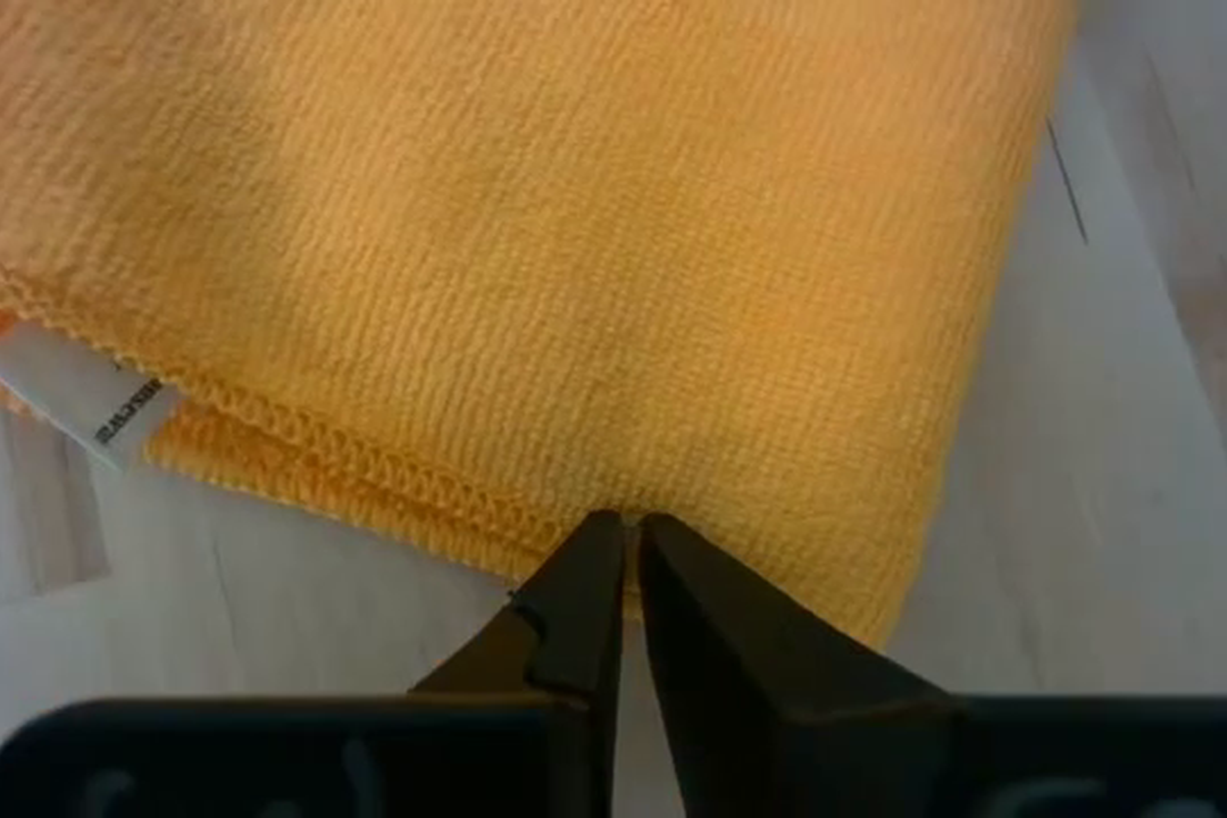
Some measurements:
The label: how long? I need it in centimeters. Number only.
2.4

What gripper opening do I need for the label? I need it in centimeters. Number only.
1.1

